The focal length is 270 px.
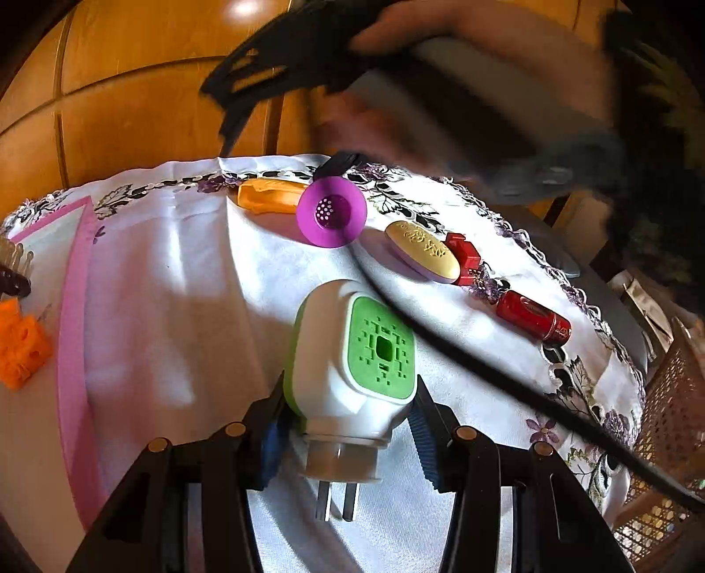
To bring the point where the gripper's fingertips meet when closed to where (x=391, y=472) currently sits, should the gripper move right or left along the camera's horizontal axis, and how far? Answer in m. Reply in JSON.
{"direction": "right", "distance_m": 0.018}

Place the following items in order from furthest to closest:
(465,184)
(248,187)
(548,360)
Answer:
(465,184) → (248,187) → (548,360)

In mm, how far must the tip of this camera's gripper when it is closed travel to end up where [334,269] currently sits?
88

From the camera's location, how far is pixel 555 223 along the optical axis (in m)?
0.932

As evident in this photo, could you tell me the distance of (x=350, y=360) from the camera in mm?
84

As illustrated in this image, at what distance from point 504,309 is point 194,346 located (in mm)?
215

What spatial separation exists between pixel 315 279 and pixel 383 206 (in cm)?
16.2

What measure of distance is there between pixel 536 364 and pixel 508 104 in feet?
0.614

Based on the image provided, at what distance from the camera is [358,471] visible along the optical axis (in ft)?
0.267

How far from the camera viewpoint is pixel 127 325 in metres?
0.113

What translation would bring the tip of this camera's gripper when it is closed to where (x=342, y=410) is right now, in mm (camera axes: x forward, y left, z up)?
(-48, 2, 2)

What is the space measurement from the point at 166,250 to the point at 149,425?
0.423 feet

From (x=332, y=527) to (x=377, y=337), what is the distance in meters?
0.078

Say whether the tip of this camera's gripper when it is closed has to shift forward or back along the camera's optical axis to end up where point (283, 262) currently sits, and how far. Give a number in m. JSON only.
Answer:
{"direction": "forward", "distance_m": 0.053}

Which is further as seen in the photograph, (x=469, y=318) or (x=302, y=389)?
(x=469, y=318)

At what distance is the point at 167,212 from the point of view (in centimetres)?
19.4

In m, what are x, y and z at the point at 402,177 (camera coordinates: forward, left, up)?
(0.388, -0.082, 0.207)

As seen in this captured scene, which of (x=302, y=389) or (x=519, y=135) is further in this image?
(x=302, y=389)

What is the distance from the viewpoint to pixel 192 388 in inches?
4.12

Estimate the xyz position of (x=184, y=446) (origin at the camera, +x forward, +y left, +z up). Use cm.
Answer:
(6.7, 5.4, -4.5)

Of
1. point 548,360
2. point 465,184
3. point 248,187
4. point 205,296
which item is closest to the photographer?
point 205,296

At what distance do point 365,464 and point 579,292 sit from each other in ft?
1.294

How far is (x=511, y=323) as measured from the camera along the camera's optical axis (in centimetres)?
19.3

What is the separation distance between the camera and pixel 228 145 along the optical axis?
161mm

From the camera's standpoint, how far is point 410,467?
10.4 cm

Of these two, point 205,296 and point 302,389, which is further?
point 205,296

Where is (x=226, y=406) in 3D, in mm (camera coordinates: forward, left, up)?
(104, 54, -43)
